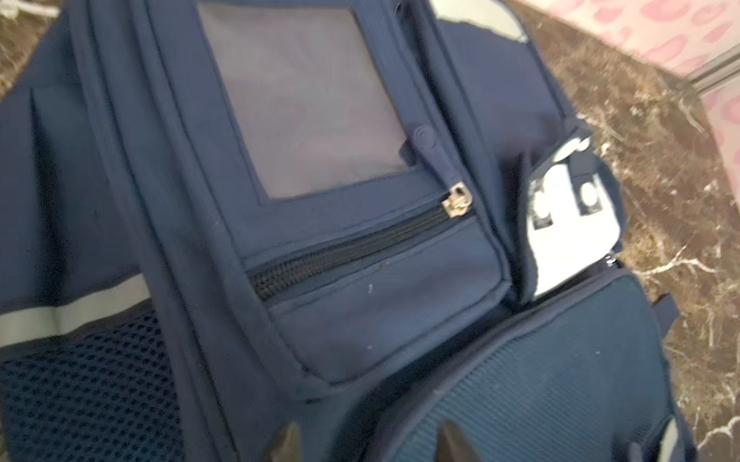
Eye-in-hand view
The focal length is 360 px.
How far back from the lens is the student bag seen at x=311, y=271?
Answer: approx. 128 millimetres
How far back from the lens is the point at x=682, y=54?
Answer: approx. 588 millimetres
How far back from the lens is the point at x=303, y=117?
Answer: approx. 153 millimetres
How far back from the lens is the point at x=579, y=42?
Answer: approx. 474 millimetres
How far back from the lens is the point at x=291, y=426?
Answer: approx. 89 millimetres
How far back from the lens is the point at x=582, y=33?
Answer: approx. 485 millimetres
